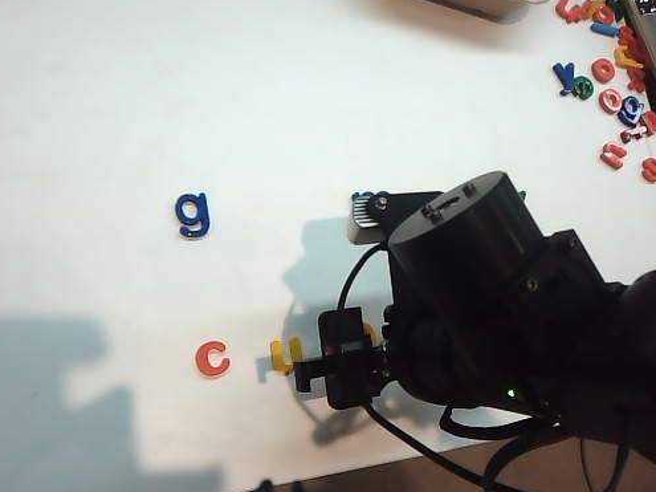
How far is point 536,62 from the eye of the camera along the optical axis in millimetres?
592

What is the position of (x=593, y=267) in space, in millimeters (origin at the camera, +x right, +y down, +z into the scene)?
(111, 9, 250)

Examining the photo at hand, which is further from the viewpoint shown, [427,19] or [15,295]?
[427,19]

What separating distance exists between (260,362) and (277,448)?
61 mm

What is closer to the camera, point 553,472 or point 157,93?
point 157,93

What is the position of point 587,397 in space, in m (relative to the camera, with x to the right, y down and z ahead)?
(0.094, 0.055, 0.216)

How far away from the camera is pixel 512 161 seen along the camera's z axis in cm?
55.2

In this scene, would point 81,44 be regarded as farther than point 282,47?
No

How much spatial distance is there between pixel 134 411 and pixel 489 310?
0.852 feet

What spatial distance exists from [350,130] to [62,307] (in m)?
0.259

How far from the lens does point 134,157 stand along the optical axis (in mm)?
442

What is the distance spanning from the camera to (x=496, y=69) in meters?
0.574

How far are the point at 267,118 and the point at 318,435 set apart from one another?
0.813 feet

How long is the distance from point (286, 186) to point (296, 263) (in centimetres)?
6.2

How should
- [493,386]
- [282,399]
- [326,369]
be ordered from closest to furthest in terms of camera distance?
[493,386]
[326,369]
[282,399]

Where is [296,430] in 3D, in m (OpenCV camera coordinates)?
(-0.023, 0.132, 0.427)

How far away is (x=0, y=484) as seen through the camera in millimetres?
364

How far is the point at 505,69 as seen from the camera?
0.578 meters

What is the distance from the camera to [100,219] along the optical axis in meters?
0.423

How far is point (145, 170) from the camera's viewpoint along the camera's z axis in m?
0.442

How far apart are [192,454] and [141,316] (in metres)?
0.099

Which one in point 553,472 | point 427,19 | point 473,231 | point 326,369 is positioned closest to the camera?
point 473,231

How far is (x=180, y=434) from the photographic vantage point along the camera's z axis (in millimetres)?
403
